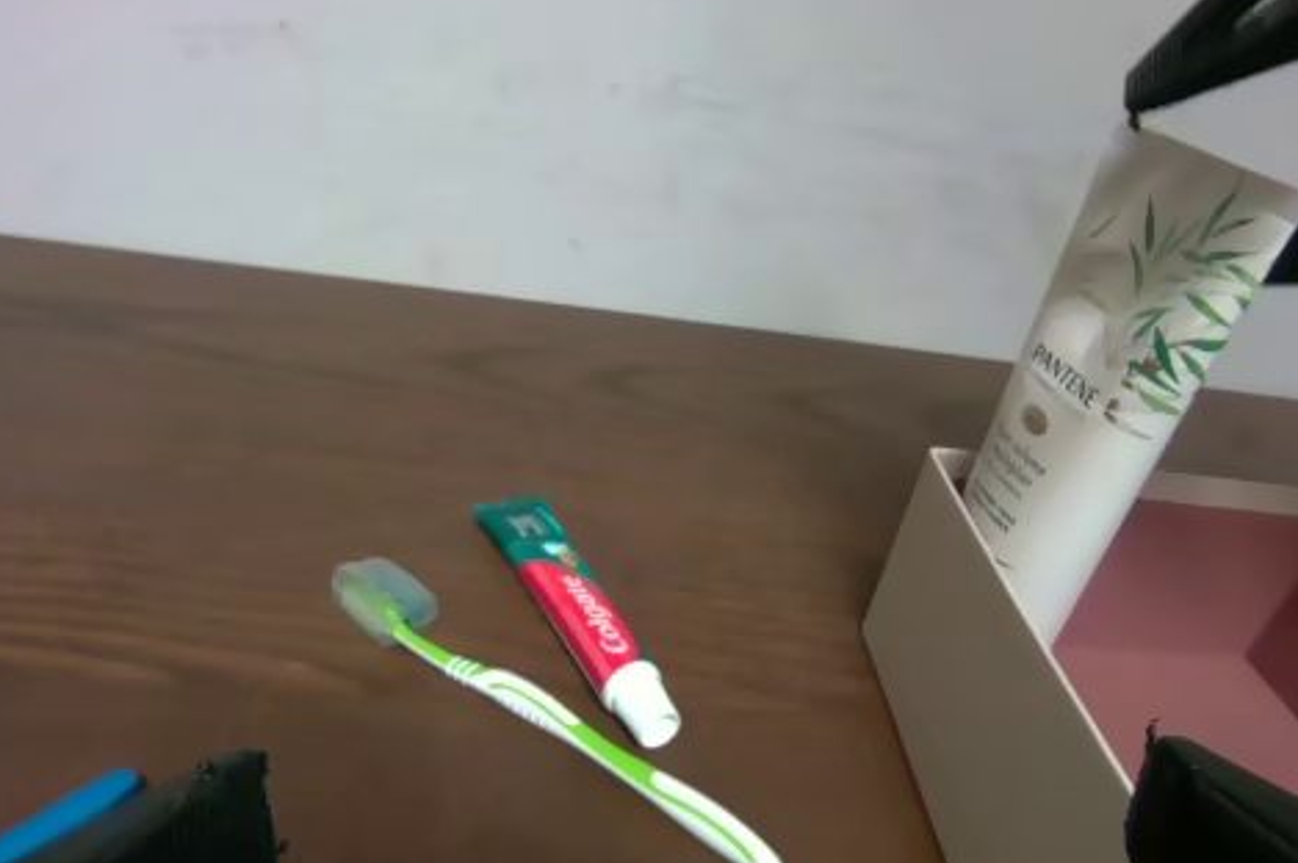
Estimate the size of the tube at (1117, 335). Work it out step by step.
Real size ~ 12.7 cm
Opposite edges: (994, 554), (1217, 159)
Size in the image = sqrt((1217 - 994)**2 + (554 - 159)**2) = 454 px
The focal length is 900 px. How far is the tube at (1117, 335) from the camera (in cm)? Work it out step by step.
Depth = focal length * real size / size in the image = 900 * 12.7 / 454 = 25.2 cm
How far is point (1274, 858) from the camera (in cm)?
7.2
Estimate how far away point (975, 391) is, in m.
0.609
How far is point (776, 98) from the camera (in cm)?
54.1
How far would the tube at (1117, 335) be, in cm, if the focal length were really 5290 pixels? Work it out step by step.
Depth = focal length * real size / size in the image = 5290 * 12.7 / 454 = 148.0 cm
